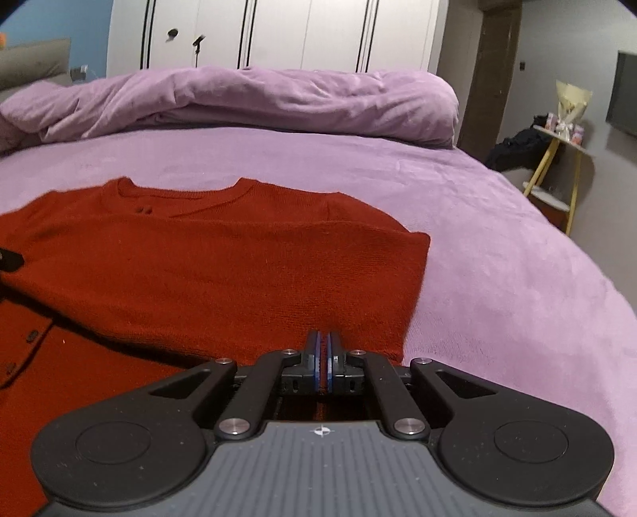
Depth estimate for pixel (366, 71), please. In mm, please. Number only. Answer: 1611
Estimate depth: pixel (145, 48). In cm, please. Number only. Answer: 140.5
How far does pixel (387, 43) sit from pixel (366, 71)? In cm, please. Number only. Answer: 26.4
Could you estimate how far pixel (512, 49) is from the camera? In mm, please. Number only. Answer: 1870
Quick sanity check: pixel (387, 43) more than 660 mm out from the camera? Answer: Yes.
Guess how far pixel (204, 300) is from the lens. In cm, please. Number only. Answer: 16.0
